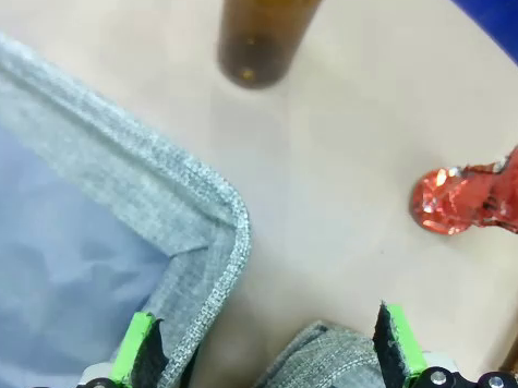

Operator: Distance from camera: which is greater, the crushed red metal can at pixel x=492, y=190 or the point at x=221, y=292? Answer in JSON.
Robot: {"value": "crushed red metal can at pixel x=492, y=190"}
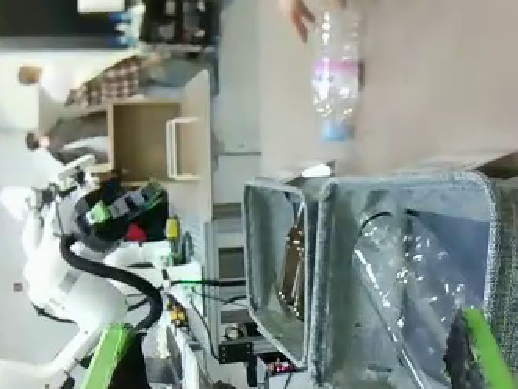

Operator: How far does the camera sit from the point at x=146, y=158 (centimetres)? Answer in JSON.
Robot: {"value_cm": 254.9}
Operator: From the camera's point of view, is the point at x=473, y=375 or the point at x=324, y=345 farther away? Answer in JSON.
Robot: {"value": "point at x=324, y=345"}
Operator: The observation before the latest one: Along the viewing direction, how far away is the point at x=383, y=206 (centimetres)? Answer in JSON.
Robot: {"value_cm": 28.3}
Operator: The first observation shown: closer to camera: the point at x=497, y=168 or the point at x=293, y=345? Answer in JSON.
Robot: {"value": "point at x=497, y=168"}
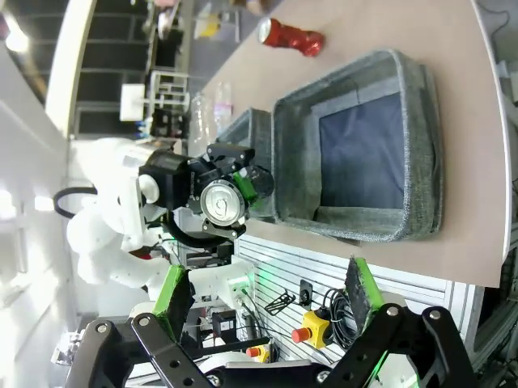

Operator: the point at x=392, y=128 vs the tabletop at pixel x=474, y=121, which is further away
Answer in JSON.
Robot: {"value": "point at x=392, y=128"}
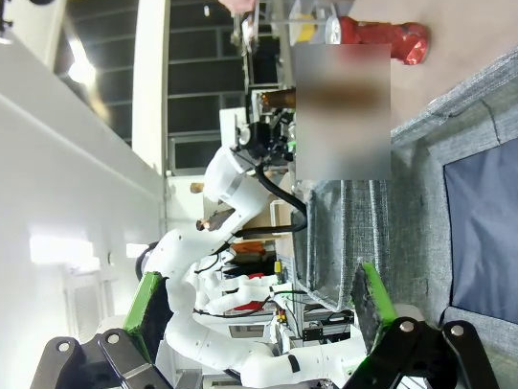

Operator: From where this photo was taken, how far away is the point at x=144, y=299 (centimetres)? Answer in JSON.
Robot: {"value_cm": 11.6}
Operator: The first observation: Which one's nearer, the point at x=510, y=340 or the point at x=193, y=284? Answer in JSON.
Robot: {"value": "point at x=193, y=284"}
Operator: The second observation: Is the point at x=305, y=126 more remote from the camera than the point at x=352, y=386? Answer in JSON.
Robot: {"value": true}
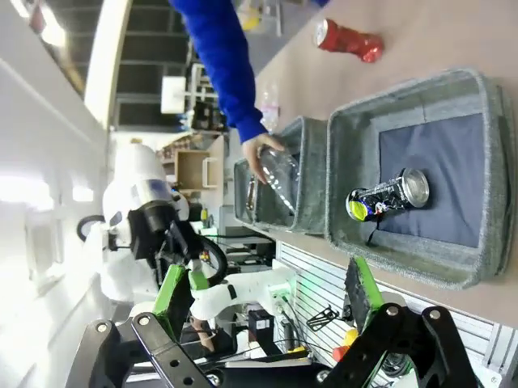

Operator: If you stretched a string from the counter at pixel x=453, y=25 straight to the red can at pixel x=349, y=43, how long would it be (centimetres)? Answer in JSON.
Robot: {"value_cm": 17.3}
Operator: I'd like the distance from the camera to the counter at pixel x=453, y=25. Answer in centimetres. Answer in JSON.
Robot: {"value_cm": 28.7}
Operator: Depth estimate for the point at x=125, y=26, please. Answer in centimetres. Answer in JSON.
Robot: {"value_cm": 476.0}
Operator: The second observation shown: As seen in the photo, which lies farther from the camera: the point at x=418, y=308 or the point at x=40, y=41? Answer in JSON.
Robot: {"value": "point at x=40, y=41"}
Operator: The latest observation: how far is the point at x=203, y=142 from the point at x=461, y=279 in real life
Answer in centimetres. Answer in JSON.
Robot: {"value_cm": 490.1}
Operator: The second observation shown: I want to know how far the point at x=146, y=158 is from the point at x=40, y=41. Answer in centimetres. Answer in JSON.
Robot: {"value_cm": 319.7}
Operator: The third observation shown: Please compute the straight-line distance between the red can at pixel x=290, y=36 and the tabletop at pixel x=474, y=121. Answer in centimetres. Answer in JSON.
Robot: {"value_cm": 34.6}
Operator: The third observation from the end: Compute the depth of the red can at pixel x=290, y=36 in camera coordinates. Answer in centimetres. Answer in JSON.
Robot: {"value_cm": 47.3}
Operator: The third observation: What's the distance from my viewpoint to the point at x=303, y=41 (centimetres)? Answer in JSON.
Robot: {"value_cm": 49.1}
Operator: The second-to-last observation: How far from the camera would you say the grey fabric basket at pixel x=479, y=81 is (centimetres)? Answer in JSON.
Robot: {"value_cm": 19.2}
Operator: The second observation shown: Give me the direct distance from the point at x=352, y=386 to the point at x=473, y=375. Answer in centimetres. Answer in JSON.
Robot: {"value_cm": 46.1}
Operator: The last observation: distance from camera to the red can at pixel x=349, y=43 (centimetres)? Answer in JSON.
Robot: {"value_cm": 41.2}
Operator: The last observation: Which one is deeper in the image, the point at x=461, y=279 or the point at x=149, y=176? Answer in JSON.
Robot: {"value": "point at x=149, y=176"}
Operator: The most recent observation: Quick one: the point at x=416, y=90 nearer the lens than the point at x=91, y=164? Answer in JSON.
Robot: {"value": true}
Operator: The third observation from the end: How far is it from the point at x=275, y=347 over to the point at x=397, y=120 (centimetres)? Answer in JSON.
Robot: {"value_cm": 89.2}
